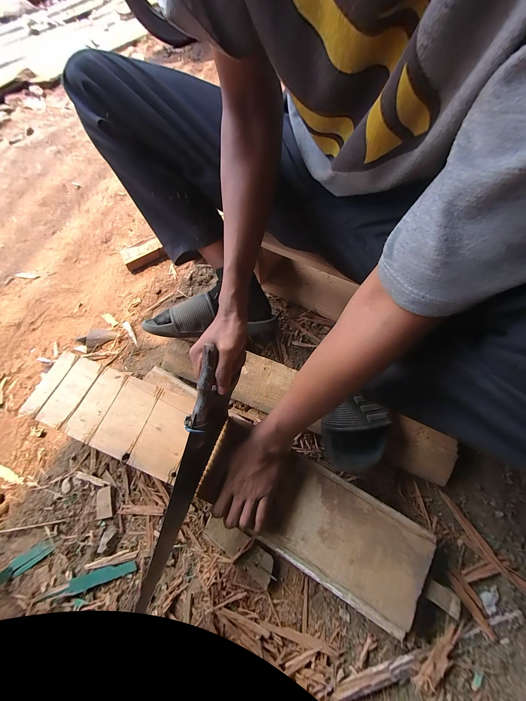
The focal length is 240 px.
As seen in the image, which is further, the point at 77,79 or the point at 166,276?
the point at 166,276

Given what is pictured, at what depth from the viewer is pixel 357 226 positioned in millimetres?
266

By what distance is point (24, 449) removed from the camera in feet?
1.591

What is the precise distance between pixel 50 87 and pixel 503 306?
1.878 metres

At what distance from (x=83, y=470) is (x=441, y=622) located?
630 millimetres

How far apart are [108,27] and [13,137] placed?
1.165 m

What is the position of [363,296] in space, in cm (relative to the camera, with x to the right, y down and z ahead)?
(8.2, -4.4, 19.4)

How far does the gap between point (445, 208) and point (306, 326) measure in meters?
0.432

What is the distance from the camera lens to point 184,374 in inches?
19.00

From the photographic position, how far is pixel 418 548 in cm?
33.1

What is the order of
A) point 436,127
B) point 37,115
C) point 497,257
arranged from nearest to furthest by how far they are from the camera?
1. point 497,257
2. point 436,127
3. point 37,115

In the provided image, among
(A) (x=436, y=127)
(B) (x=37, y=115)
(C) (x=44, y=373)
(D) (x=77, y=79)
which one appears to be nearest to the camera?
(A) (x=436, y=127)

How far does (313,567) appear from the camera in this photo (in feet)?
1.090

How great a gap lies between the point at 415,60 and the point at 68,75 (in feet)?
1.568

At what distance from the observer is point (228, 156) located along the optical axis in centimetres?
28.5

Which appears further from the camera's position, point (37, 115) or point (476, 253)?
point (37, 115)

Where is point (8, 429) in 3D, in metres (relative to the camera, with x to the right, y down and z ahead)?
(-0.529, 0.164, 0.504)

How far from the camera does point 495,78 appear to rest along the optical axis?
100 millimetres

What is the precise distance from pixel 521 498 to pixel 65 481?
80.5 centimetres

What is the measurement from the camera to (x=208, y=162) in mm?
387

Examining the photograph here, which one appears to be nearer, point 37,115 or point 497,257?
point 497,257

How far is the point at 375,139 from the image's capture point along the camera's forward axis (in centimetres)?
17.7

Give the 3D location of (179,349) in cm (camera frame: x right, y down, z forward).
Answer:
(-17.0, -0.1, 49.2)
